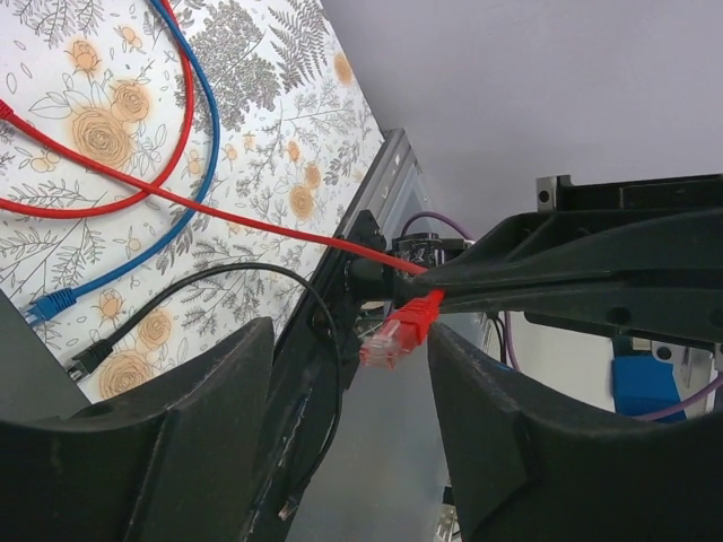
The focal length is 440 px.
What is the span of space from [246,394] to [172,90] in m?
0.33

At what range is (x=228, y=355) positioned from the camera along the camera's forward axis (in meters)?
0.11

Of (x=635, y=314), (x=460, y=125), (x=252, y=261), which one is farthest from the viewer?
(x=460, y=125)

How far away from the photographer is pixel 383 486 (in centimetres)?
61.0

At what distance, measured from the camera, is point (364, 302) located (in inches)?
22.05

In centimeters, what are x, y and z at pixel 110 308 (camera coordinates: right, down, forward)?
(-17.0, 2.4, 30.8)

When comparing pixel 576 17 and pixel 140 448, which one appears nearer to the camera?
pixel 140 448

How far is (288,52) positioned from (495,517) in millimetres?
515

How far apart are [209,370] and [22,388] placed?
21.1 centimetres

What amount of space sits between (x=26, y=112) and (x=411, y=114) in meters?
0.53

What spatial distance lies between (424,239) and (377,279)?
0.07m

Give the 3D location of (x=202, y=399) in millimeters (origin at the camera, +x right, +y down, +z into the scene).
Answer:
(-28, 23, 81)

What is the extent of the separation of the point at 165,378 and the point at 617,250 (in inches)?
6.55

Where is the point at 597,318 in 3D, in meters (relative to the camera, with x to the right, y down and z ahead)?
(0.100, 0.018, 0.180)

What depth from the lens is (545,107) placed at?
0.61m

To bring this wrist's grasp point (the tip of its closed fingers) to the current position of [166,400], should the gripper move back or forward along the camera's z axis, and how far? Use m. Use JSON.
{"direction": "back", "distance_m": 0.070}

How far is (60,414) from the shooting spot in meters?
0.25

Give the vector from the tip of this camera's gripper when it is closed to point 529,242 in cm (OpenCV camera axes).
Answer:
(8.3, -3.3, 5.5)

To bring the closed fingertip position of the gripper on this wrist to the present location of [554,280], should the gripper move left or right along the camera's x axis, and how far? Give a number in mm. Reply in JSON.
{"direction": "right", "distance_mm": 84}

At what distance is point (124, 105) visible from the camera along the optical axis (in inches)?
12.86

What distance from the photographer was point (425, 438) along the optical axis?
73.1 cm

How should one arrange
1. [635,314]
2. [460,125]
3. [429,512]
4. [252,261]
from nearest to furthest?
[635,314] → [252,261] → [460,125] → [429,512]

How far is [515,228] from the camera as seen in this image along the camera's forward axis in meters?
0.23

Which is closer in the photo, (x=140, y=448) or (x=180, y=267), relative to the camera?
(x=140, y=448)

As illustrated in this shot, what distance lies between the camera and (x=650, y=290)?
17.0cm

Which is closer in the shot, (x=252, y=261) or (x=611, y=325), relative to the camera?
(x=611, y=325)

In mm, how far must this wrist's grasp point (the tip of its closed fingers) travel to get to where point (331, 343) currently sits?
368
